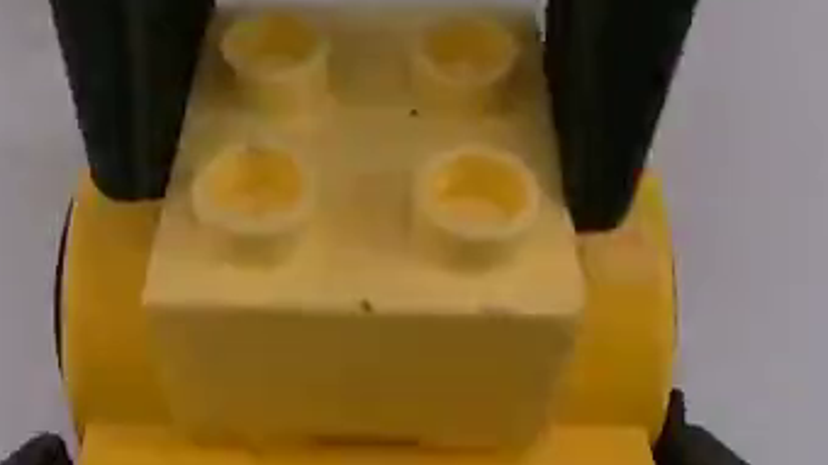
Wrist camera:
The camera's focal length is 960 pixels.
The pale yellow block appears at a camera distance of 6.9 cm.
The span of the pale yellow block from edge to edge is 3.1 cm.
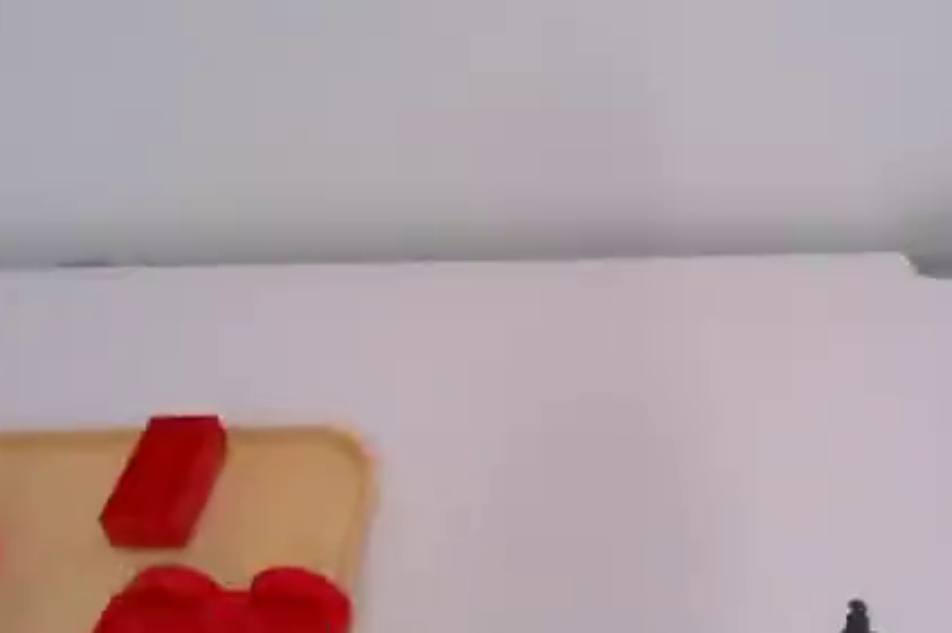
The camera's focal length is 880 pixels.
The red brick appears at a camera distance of 38.2 cm.
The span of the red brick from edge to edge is 3.8 cm.
